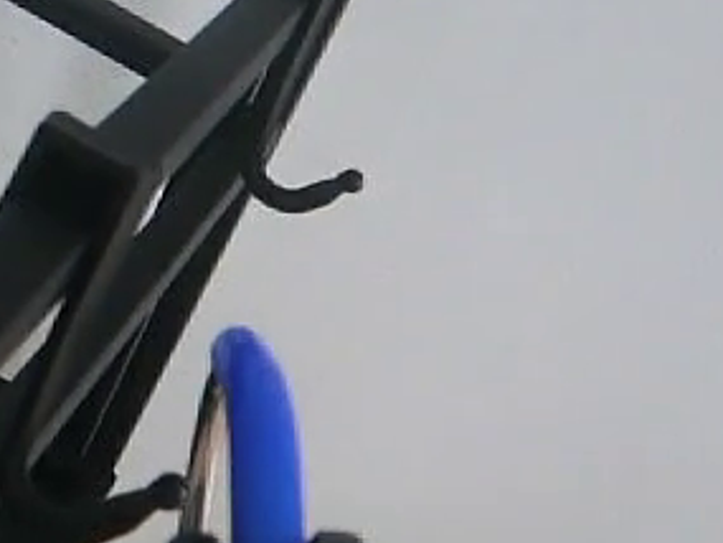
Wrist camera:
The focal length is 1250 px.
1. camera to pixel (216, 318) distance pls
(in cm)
51.8 centimeters
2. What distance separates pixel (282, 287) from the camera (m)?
0.506 meters
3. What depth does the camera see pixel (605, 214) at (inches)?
18.6 inches
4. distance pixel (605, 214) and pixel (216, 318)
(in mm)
162 millimeters
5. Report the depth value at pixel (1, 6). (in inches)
18.1 inches
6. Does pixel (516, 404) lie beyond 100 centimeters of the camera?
No
